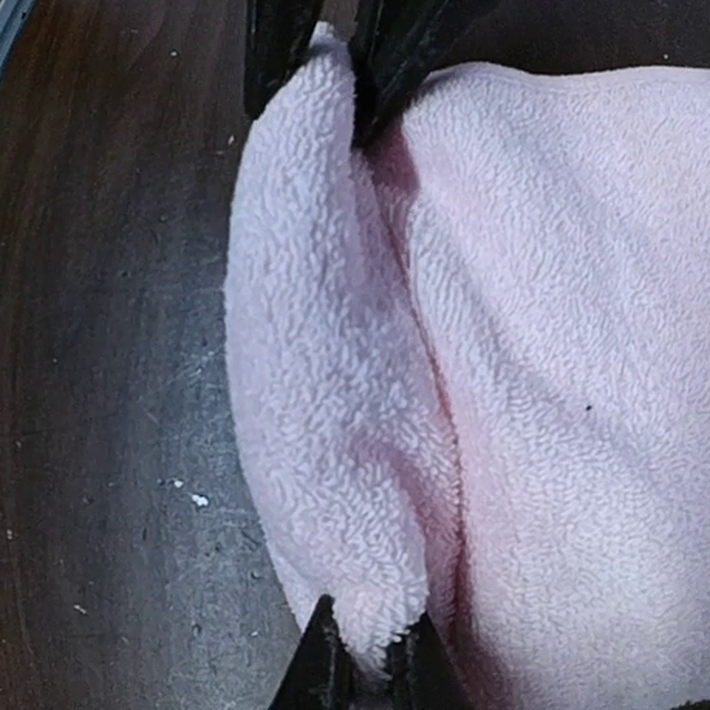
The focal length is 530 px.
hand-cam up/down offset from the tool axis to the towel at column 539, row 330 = 4.8 centimeters up.
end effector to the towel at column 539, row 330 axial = 3.0 centimeters.
